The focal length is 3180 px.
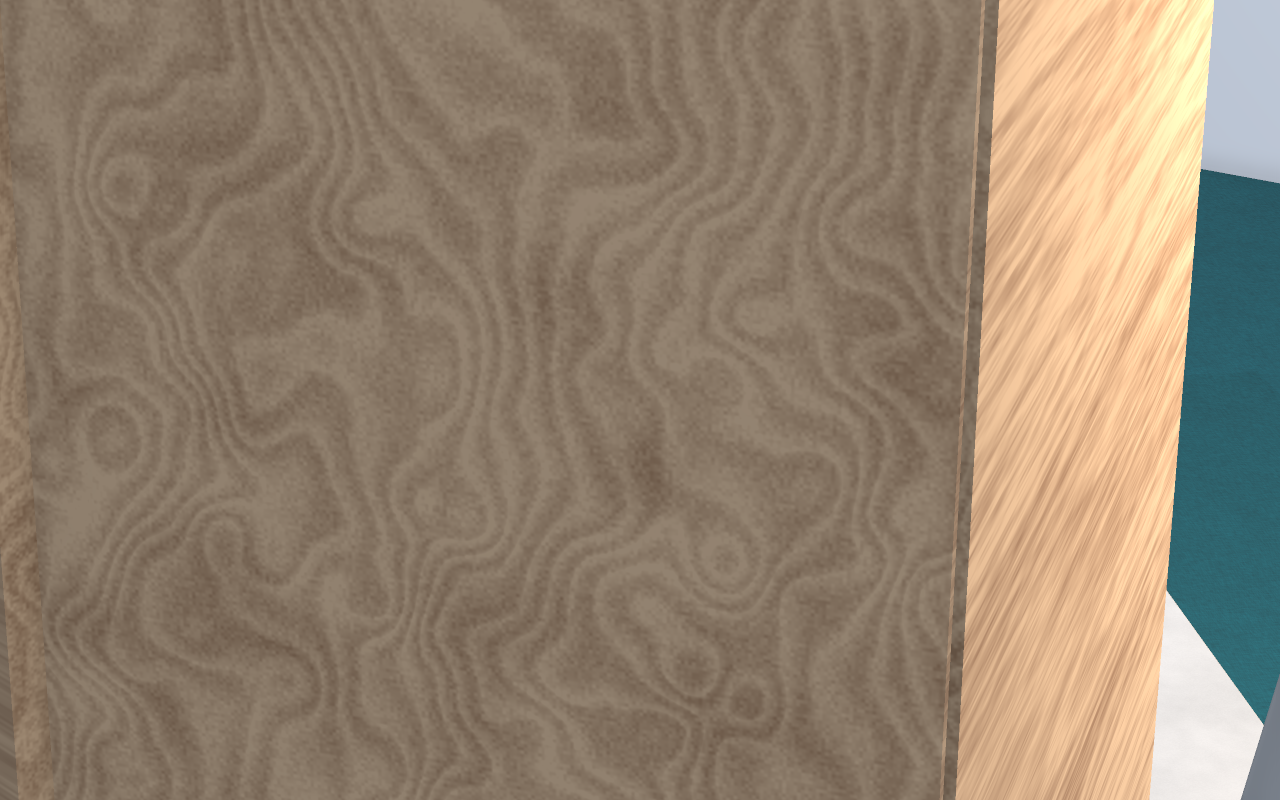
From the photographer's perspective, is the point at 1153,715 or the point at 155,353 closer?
the point at 155,353

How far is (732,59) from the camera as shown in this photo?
2.654ft

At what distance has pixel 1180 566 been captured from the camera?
3.434 metres

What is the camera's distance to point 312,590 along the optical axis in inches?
35.70

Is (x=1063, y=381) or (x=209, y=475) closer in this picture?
(x=209, y=475)

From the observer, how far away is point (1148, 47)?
3.443 feet

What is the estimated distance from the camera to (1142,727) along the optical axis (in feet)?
4.191

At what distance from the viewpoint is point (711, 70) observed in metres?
0.812

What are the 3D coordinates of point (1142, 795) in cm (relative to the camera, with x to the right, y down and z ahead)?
(20.6, 16.2, 130.8)

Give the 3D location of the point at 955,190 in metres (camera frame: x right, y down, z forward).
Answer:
(0.080, -0.053, 0.803)

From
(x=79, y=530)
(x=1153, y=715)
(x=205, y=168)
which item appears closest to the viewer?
(x=205, y=168)

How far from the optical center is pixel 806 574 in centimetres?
85.6

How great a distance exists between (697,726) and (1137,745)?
0.428 m

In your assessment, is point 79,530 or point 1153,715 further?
point 1153,715

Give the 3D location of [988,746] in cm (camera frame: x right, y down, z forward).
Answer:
(10.0, 10.0, 91.5)

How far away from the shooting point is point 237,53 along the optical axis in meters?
0.852

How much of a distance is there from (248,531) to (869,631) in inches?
7.16

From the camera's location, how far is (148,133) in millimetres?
869

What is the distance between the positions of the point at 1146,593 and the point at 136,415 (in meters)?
0.479

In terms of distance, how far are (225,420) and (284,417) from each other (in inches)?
0.73

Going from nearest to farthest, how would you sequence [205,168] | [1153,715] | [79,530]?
[205,168] < [79,530] < [1153,715]

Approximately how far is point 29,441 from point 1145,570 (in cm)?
47.9

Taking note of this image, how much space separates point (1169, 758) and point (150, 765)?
74.0 centimetres
